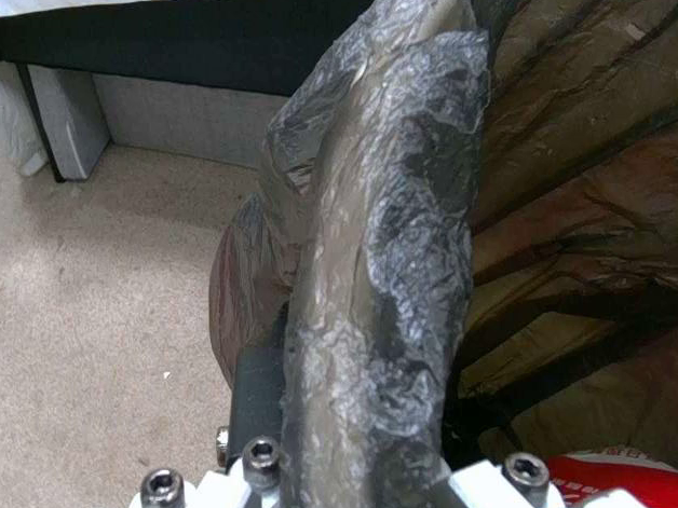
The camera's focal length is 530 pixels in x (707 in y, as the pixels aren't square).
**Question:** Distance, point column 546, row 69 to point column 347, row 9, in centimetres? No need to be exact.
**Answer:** 42 centimeters

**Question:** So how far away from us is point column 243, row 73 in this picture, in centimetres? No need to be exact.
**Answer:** 66 centimeters

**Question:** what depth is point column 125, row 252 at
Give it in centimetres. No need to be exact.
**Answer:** 77 centimeters

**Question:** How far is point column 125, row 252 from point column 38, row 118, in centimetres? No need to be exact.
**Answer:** 23 centimeters

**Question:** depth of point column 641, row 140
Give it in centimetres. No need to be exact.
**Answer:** 21 centimeters

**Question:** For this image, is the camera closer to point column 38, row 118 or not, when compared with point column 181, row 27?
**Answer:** no

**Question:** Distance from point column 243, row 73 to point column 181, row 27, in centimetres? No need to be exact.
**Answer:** 9 centimeters

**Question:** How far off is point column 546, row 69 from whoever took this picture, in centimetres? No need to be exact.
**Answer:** 19 centimeters

